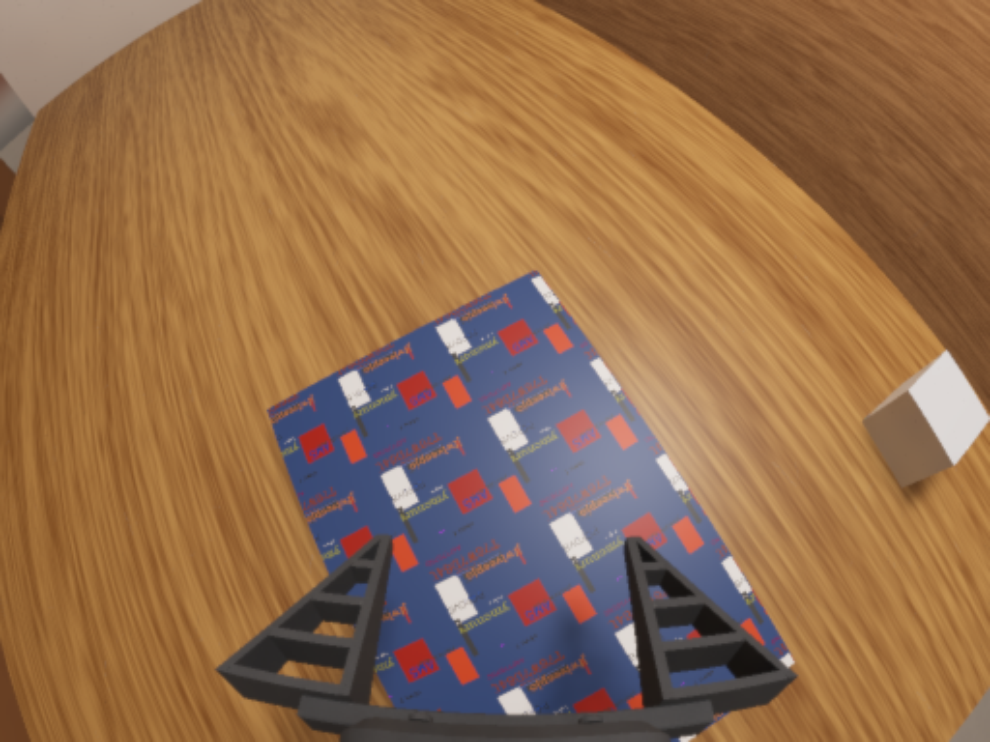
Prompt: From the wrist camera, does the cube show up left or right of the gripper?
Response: right

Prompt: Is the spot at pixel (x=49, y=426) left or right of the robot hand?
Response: left

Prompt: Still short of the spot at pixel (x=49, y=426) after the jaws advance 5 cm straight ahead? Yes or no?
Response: yes

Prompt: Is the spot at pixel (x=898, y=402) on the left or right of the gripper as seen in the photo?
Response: right

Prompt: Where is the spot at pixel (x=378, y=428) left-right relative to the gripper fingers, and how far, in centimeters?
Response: left 6.2 cm

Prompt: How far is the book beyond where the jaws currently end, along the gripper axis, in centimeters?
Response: 5.5 cm

